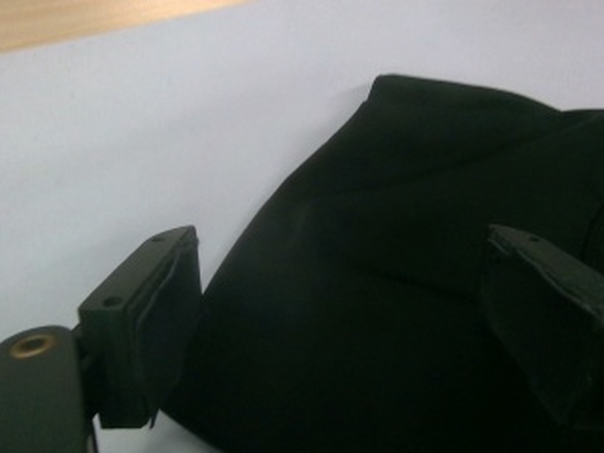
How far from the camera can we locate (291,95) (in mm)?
171

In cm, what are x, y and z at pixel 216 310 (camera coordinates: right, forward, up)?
(-2.2, 10.4, -2.1)

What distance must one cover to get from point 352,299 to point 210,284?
3.9cm

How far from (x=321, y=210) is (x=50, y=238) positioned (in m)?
0.088

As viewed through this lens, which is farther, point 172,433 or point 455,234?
point 455,234

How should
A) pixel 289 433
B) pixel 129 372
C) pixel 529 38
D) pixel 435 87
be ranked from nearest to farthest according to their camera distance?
pixel 129 372, pixel 289 433, pixel 435 87, pixel 529 38

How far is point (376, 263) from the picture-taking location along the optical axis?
0.121 meters

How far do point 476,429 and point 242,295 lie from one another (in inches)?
2.53

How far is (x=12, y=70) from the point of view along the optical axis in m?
0.161

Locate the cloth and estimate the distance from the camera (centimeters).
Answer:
[425, 170], 15.6 centimeters

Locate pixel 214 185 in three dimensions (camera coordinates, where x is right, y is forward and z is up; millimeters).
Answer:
(-31, 146, 15)

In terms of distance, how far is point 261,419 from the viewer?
92 millimetres

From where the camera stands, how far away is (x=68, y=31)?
204 millimetres

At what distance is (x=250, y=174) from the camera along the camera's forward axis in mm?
150

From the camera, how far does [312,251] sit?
12.2 centimetres

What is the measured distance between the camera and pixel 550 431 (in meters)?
0.095

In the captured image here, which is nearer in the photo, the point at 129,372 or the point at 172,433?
the point at 129,372

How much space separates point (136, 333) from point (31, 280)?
0.080 m
